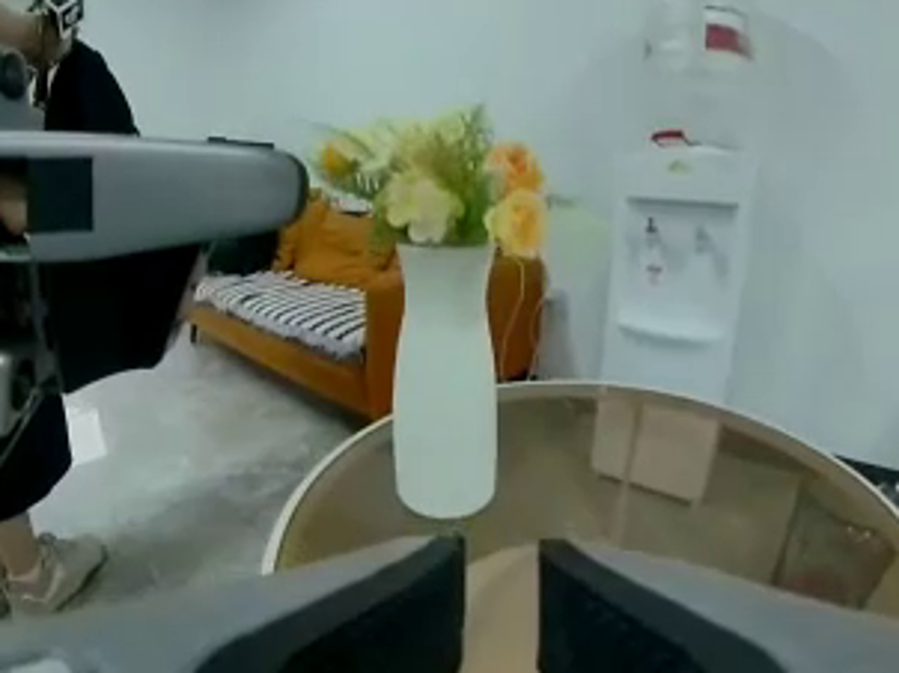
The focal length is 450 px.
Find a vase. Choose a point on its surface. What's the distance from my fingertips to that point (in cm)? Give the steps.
Where the fingertips would meet: pixel (481, 524), depth ≈ 10.7 cm
Vase: pixel (445, 358), depth ≈ 34.9 cm
Forward = object depth - fingertip depth = 34.9 - 10.7 = 24.2 cm
Right of the fingertips ≈ -4.4 cm
Down from the fingertips ≈ -1.7 cm
Distance = sqrt(forward^2 + right^2 + down^2) = sqrt(24.2^2 + (-4.4)^2 + (-1.7)^2) = 24.7 cm
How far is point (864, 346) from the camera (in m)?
1.009
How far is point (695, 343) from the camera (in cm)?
96.7
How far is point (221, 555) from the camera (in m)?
0.811
